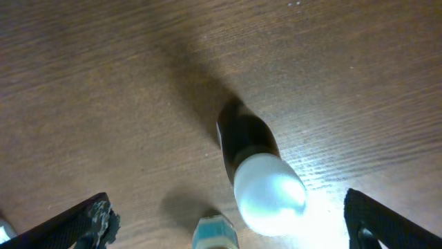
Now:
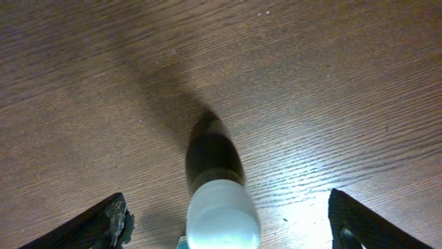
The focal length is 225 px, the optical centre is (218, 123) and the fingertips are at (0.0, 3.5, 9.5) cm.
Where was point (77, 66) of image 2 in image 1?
[110, 47]
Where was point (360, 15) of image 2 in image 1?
[386, 9]
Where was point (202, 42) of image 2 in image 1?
[233, 29]
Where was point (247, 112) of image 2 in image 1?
[272, 100]
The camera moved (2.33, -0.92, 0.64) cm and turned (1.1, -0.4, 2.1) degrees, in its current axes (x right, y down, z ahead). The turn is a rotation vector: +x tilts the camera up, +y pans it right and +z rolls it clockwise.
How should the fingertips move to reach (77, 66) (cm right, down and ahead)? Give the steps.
Same point in image 1: (110, 47)
Lens distortion: small
Corrected for the turn = (110, 47) rotated by (-1.1, 0.4, -2.1) degrees = (110, 56)
Shift in x = 110 - 77 = 33 px
Pixels from centre = 110 - 218 = -108 px
Depth = (focal length * move right - pixels from centre * move ahead) / shift = (225 * 2.33 - (-108) * 0.64) / 33 = (524.25 - (-69.12)) / 33 = 593.37 / 33 = 18.0 cm
Right of the camera ~ -11.5 cm
Down from the camera ~ -4.7 cm
From the fingertips = (right, down, depth) - fingertips = (-11.5, -4.7, 18.0) - (0.0, 3.5, 9.5) = (-11.5, -8.2, 8.5) cm
Is that point where the fingertips would close? no
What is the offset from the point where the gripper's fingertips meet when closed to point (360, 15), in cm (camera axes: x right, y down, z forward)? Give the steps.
Same point in image 1: (386, 9)
Lens distortion: small
Corrected for the turn = (386, 9) rotated by (-1.1, 0.4, -2.1) degrees = (383, 8)
Shift in x = 383 - 360 = 23 px
Pixels from centre = 383 - 218 = 165 px
Depth = (focal length * move right - pixels from centre * move ahead) / shift = (225 * 2.33 - 165 * 0.64) / 23 = (524.25 - 105.6) / 23 = 418.65 / 23 = 18.2 cm
Right of the camera ~ 11.6 cm
Down from the camera ~ -8.9 cm
From the fingertips = (right, down, depth) - fingertips = (11.6, -8.9, 18.2) - (0.0, 3.5, 9.5) = (11.6, -12.4, 8.7) cm
Is that point where the fingertips would close? no
